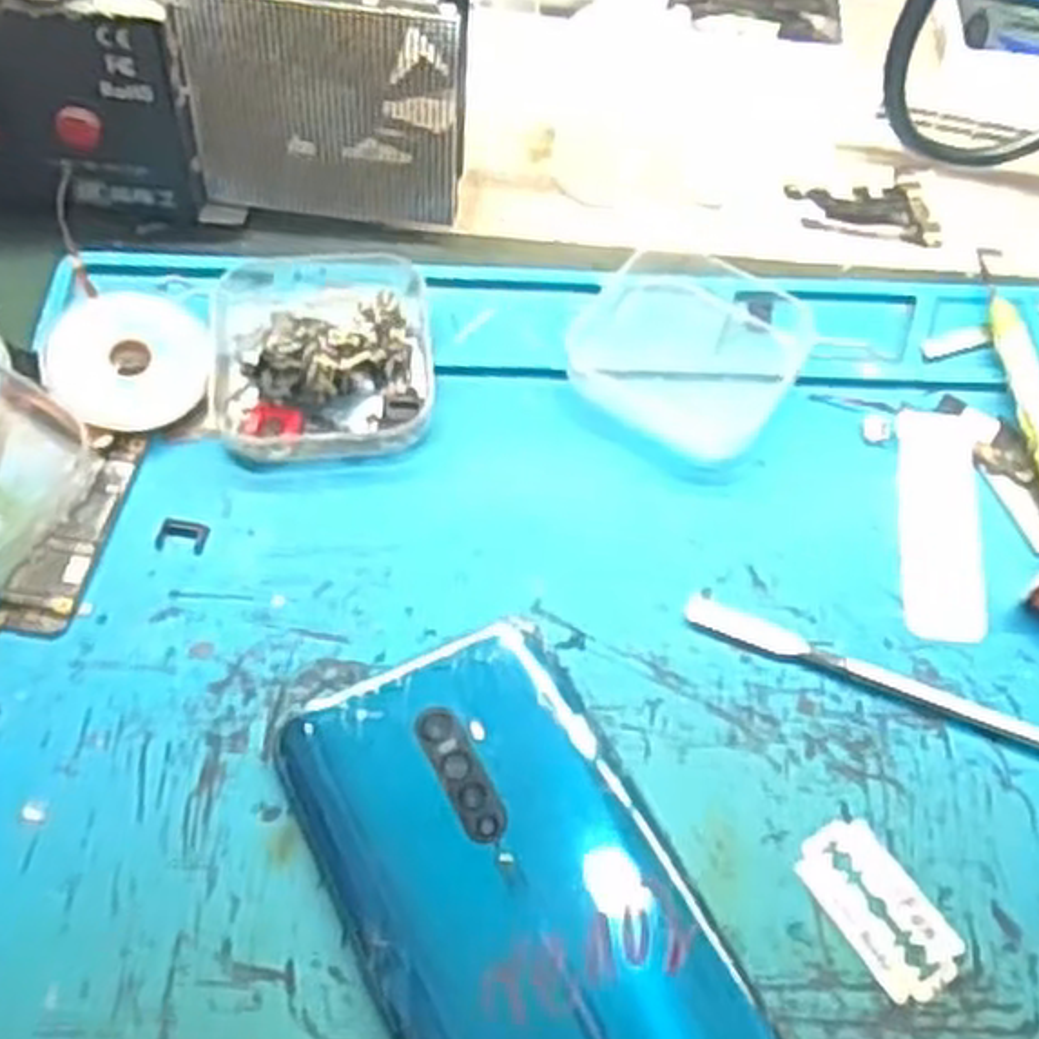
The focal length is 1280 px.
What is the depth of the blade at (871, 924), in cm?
30.1
